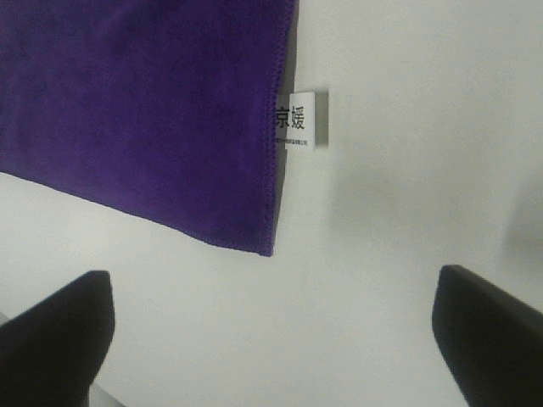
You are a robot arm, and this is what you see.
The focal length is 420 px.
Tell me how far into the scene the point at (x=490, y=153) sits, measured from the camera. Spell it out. fourteen centimetres
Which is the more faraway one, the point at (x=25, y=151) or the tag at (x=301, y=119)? the point at (x=25, y=151)
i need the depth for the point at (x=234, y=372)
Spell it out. twenty-two centimetres
